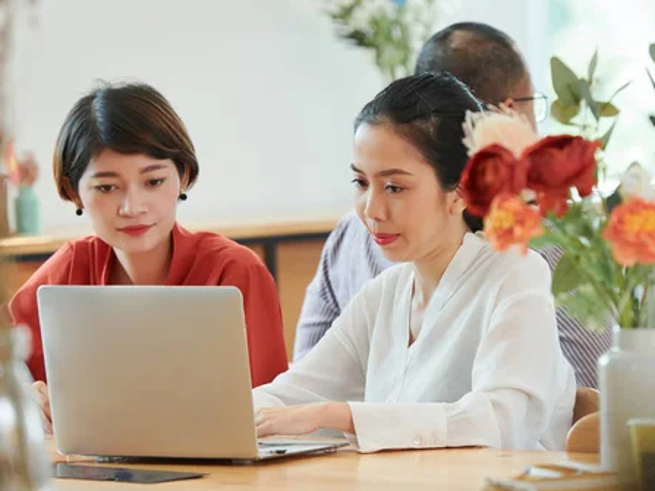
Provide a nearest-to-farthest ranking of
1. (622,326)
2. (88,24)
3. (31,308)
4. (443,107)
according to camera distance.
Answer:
(622,326) → (443,107) → (31,308) → (88,24)

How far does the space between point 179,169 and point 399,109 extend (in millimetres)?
697

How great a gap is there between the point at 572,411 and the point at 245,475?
32.5 inches

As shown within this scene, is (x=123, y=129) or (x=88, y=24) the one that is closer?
(x=123, y=129)

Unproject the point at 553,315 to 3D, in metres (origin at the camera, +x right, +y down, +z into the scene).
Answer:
(0.35, 0.11, 3.26)

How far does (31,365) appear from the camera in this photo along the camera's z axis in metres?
4.08

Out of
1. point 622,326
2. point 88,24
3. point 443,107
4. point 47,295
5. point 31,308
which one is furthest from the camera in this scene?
point 88,24

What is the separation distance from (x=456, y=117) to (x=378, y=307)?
396 millimetres

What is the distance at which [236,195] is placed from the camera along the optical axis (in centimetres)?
754

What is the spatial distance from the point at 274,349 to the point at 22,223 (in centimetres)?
220

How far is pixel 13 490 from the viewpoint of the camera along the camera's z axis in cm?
204

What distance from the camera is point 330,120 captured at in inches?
317

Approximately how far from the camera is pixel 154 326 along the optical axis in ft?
9.46

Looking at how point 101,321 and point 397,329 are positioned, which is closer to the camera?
point 101,321

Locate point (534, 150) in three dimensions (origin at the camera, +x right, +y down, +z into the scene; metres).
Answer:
(0.24, -0.11, 2.45)

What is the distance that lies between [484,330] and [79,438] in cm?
69

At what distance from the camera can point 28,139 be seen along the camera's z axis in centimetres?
655

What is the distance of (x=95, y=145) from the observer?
3.93 m

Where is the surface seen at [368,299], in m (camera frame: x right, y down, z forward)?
(0.07, 0.10, 3.74)

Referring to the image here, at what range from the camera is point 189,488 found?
2.59m

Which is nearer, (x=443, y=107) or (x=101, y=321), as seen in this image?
(x=101, y=321)

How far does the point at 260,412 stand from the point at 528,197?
87 cm

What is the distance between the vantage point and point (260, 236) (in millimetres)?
6662
